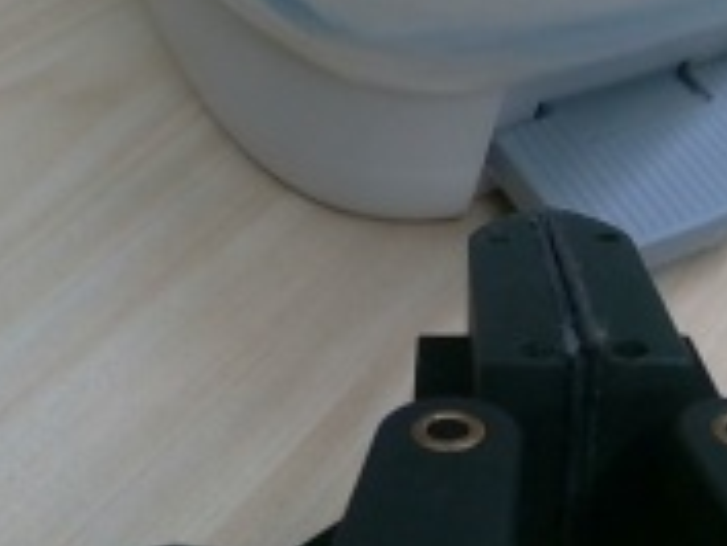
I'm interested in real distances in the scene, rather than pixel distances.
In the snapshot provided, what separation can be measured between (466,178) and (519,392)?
11.5 cm

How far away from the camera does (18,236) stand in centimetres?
20.1

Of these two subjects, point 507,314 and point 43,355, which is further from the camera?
point 43,355

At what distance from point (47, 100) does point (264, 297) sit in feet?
0.256

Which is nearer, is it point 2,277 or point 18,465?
point 18,465

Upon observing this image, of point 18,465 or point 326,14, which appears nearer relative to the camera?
point 326,14

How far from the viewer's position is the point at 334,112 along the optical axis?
6.80 inches

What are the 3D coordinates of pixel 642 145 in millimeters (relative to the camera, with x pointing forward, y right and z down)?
(184, 60, -27)

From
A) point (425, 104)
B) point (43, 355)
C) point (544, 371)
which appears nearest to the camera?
point (544, 371)

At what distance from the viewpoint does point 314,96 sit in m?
0.172

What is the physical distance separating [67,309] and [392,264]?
0.068 meters

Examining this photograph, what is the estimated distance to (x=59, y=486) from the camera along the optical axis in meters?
0.171

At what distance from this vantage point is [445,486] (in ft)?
0.217

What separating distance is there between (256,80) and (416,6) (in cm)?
6.4

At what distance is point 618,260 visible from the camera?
0.327 feet

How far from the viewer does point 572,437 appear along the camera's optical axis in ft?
0.263

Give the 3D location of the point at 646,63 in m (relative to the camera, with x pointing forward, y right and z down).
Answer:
(0.189, 0.063, -0.046)

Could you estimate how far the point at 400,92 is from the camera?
0.521 feet

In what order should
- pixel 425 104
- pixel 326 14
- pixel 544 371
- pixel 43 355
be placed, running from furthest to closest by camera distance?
pixel 43 355, pixel 425 104, pixel 326 14, pixel 544 371

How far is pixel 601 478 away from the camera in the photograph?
8.1 cm

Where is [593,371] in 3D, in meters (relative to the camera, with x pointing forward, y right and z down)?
(0.079, 0.021, 0.009)

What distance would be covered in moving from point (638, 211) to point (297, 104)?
71 millimetres
